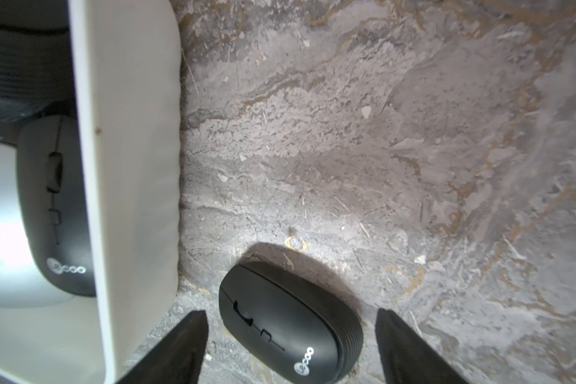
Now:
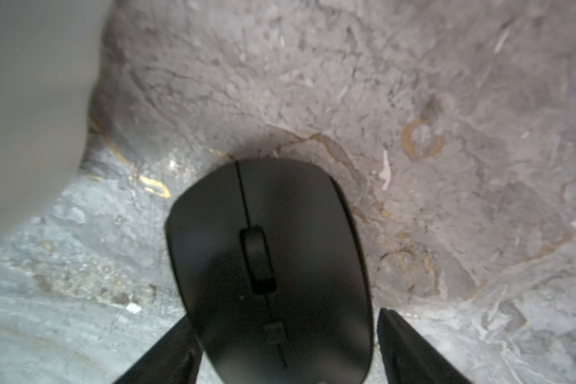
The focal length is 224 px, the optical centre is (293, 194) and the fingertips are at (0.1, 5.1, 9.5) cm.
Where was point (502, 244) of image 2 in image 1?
[380, 283]
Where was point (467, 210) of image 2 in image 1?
[343, 269]
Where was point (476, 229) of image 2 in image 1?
[356, 278]
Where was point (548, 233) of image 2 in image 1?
[404, 270]
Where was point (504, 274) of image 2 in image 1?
[401, 303]
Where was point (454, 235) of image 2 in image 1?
[346, 285]
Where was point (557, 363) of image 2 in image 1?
[537, 383]
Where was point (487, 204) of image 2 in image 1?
[351, 264]
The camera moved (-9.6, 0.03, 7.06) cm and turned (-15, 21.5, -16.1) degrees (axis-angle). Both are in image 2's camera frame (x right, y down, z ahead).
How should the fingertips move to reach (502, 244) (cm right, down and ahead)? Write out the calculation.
In image 1: (380, 283)
Lens distortion: small
Without the rotation = (380, 283) rotated by (15, -21.5, 16.1) degrees = (273, 224)
Shift in x = 273 - 502 = -229 px
Pixels from centre = 273 - 293 = -20 px
Depth = (focal length · move right - pixels from centre · move ahead) / shift = (224 · (-9.6) - (-20) · 7.06) / (-229) = (-2150.4 - (-141.2)) / (-229) = -2009.2 / (-229) = 8.8 cm
Right of the camera ≈ 8.3 cm
Down from the camera ≈ 1.8 cm
From the fingertips = (right, down, depth) - fingertips = (8.3, 1.8, 8.8) - (0.1, 5.1, 9.5) = (8.2, -3.3, -0.7) cm
If I closed now, would that point be between the fingertips? no
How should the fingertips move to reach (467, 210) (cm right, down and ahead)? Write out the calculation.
In image 1: (343, 269)
Lens distortion: small
Without the rotation = (343, 269) rotated by (15, -21.5, 16.1) degrees = (244, 207)
Shift in x = 244 - 467 = -223 px
Pixels from centre = 244 - 293 = -49 px
Depth = (focal length · move right - pixels from centre · move ahead) / shift = (224 · (-9.6) - (-49) · 7.06) / (-223) = (-2150.4 - (-345.94)) / (-223) = -1804.46 / (-223) = 8.1 cm
Right of the camera = (x - centre x) · depth / focal length = (467 - 293) · 8.1 / 224 = 6.3 cm
Down from the camera = (y - centre y) · depth / focal length = (210 - 194) · 8.1 / 224 = 0.6 cm
From the fingertips = (right, down, depth) - fingertips = (6.3, 0.6, 8.1) - (0.1, 5.1, 9.5) = (6.2, -4.5, -1.4) cm
If I closed now, would that point be between the fingertips? no
